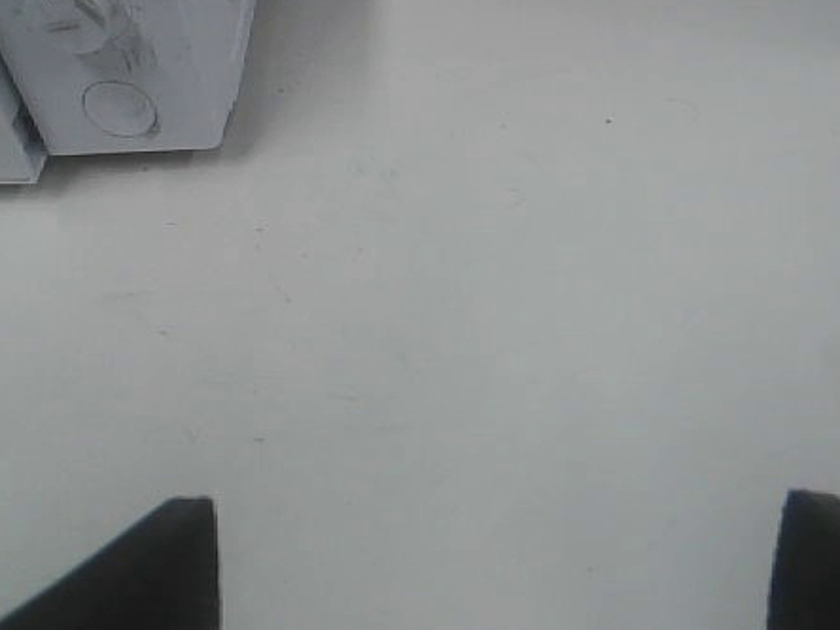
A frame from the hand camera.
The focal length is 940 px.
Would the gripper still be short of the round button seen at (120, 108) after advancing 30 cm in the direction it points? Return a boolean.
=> True
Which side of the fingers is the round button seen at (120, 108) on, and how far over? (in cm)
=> Left 18.5 cm.
